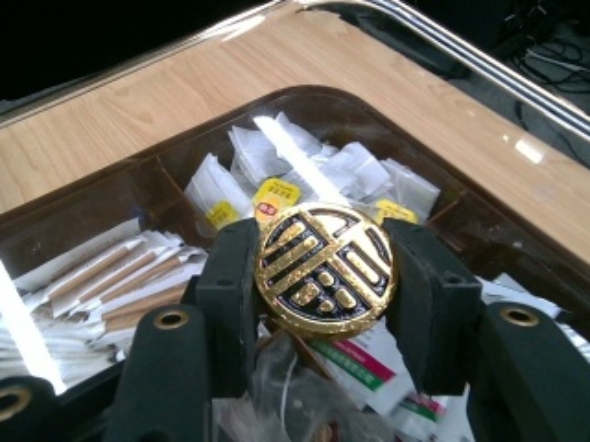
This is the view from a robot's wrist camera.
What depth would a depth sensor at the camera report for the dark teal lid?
Not found.

is the surface at <117, 74> nearer to camera compared to the surface at <303, 137>
Nope.

I need to know: is the surface at <550, 177> nearer the camera than the round knob is?
Nope.

Depth estimate for the surface at <65, 133>, please.
About 32.0 centimeters.

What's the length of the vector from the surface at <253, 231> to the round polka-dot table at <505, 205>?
No round polka-dot table in view.

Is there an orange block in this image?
Nope.

